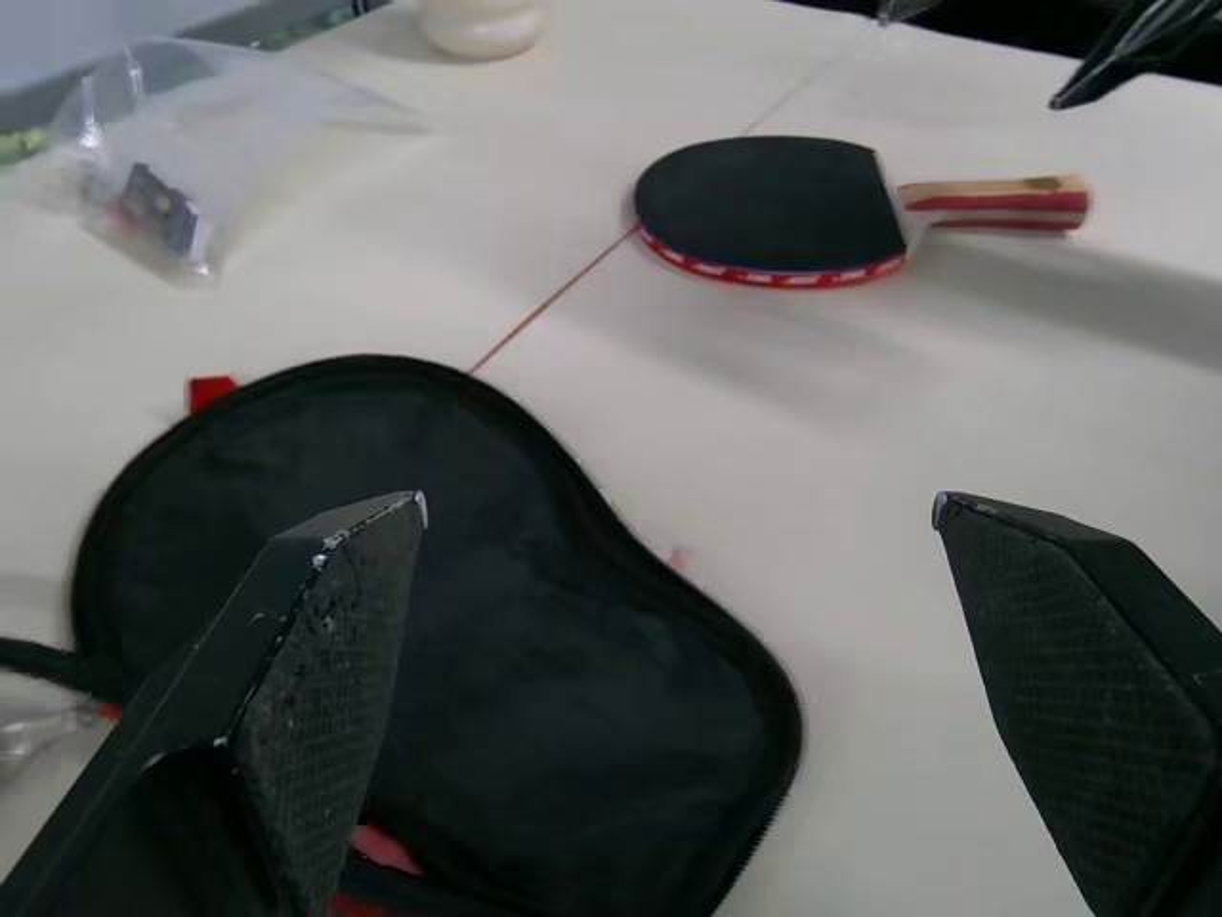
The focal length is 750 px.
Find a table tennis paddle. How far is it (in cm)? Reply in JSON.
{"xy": [757, 211], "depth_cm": 41.1}
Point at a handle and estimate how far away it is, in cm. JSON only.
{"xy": [1033, 205], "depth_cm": 39.8}
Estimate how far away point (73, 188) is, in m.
0.440
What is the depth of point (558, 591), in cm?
26.1
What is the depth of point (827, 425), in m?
0.313
